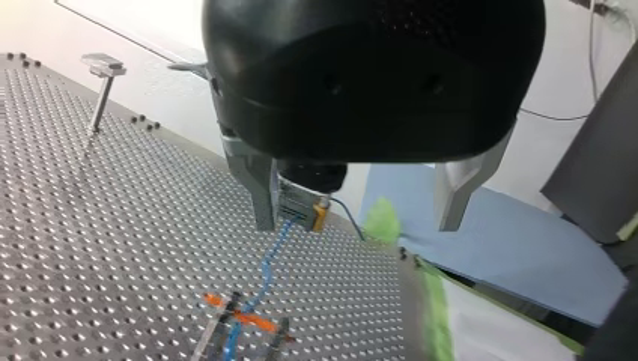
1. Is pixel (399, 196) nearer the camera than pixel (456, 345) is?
no
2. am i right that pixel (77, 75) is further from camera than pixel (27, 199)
yes
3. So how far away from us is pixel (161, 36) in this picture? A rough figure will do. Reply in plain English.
Roughly 126 centimeters.
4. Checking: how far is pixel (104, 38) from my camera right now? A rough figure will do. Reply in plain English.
About 126 centimeters.
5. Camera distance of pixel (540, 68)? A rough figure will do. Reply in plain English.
It's about 134 centimeters away.
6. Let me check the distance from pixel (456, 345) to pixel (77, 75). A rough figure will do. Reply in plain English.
It's about 123 centimeters.
